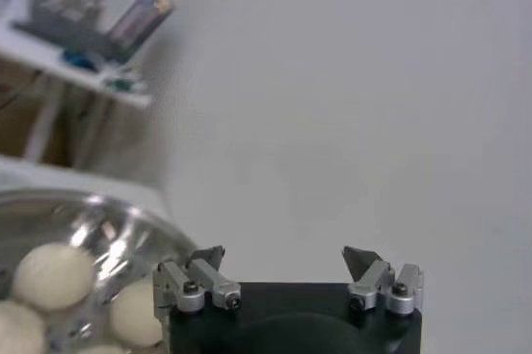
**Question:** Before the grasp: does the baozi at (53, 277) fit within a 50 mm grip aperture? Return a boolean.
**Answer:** False

